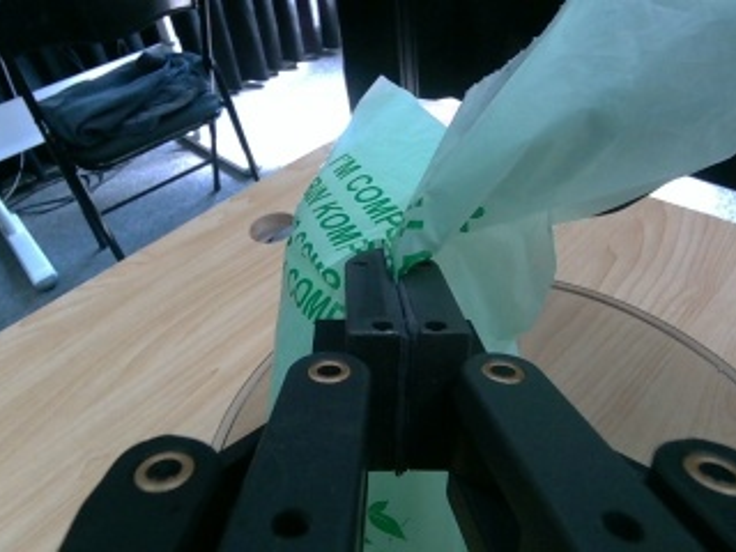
[request] which of the spot at pixel 472,461 and the spot at pixel 647,164 does the camera see from farther away
Options: the spot at pixel 472,461 | the spot at pixel 647,164
[reply] the spot at pixel 647,164
[request] How far does the camera sit from the green bag located at 566,148?
Options: 175 mm | 107 mm
[reply] 107 mm
[request] How much more depth does the spot at pixel 323,74 have than the spot at pixel 566,56?
Options: 1571 mm | 2275 mm | 3294 mm
[reply] 2275 mm
